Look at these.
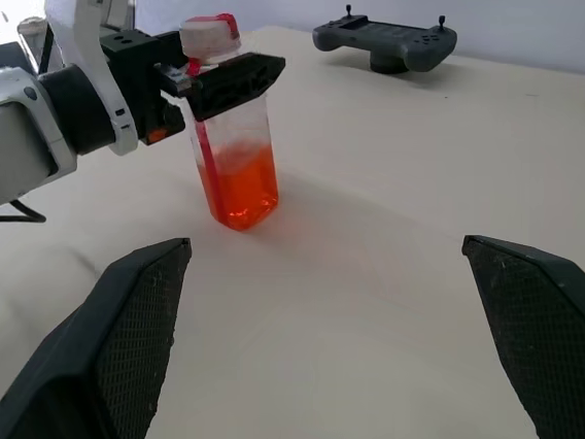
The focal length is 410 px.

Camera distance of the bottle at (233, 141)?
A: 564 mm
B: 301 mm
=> B
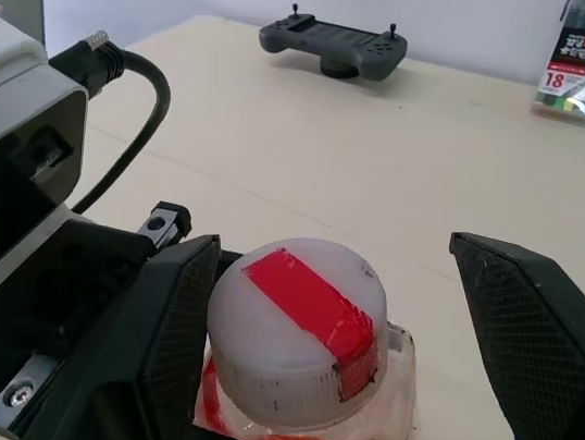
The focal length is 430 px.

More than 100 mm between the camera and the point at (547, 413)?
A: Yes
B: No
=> B
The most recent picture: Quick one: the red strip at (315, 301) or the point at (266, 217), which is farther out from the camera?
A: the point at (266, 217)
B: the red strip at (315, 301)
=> A
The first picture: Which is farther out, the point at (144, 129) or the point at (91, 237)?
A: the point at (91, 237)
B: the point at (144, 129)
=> A
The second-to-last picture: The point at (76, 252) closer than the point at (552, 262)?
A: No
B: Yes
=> A
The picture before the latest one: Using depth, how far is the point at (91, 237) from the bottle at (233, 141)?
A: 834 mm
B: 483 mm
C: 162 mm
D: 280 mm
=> C
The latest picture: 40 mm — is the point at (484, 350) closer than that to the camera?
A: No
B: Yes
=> A
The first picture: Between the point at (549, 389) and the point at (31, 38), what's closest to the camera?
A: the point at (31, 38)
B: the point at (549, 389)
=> B
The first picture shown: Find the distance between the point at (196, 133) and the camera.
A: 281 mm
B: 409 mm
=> A
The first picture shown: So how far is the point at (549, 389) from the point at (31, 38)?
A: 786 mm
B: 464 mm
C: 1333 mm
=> C
